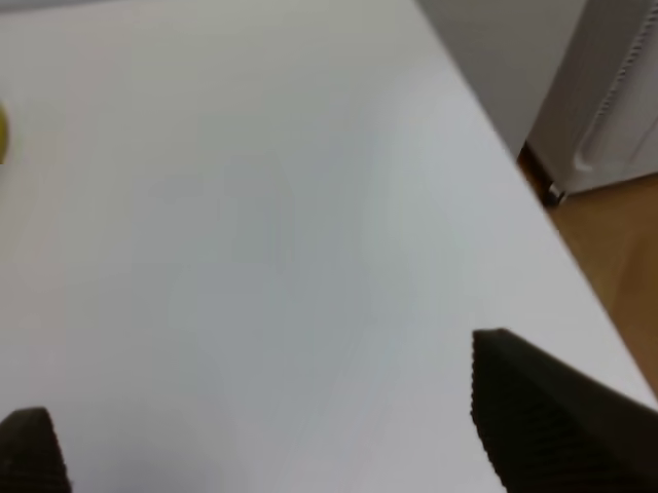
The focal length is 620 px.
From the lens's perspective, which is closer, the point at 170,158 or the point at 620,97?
the point at 170,158

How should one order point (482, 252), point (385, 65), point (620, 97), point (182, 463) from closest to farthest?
1. point (182, 463)
2. point (482, 252)
3. point (385, 65)
4. point (620, 97)

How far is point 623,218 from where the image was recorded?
4.330ft

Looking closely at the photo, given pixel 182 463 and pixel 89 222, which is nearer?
pixel 182 463

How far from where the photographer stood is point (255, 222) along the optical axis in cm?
37.9

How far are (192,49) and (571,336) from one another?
1.116 ft

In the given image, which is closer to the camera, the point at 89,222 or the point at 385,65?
the point at 89,222

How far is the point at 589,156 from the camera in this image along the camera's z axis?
1160 millimetres

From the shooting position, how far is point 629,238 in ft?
4.228

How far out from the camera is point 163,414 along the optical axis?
0.999 feet

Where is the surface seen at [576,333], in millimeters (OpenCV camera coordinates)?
(132, 46, 340)

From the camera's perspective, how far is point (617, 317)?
117.6 centimetres

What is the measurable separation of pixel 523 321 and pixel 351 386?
0.336 ft

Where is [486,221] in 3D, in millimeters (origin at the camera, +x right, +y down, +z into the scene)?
(95, -16, 385)

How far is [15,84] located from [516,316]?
1.233 feet

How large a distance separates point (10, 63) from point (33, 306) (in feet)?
0.732

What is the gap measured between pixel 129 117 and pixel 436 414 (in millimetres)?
285

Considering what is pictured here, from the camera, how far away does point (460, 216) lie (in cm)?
38.6

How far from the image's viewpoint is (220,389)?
31.3 centimetres

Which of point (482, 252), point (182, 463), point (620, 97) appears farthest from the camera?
point (620, 97)

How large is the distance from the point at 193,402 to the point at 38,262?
0.420ft

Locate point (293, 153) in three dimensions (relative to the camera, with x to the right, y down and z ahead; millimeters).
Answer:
(-25, -63, 416)

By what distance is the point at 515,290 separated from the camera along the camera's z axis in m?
0.354
